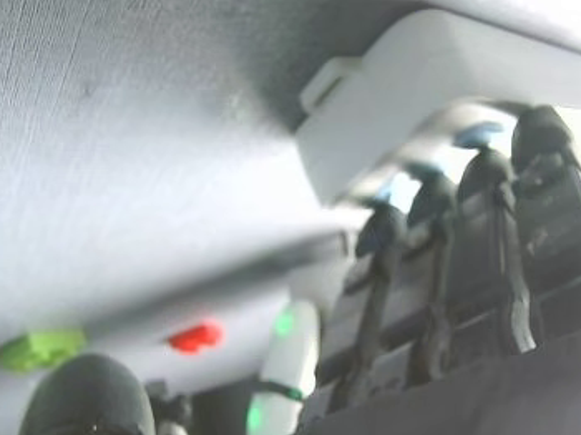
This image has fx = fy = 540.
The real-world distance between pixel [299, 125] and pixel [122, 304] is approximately 137 mm.
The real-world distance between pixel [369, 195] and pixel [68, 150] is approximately 74 mm.
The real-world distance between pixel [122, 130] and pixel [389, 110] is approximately 65 mm.
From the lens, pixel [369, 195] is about 143 mm away.
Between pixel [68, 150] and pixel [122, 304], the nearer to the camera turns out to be pixel [68, 150].
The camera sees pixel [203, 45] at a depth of 124 mm.
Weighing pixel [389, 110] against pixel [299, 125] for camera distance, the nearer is pixel [389, 110].
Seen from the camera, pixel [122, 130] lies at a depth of 139 mm.
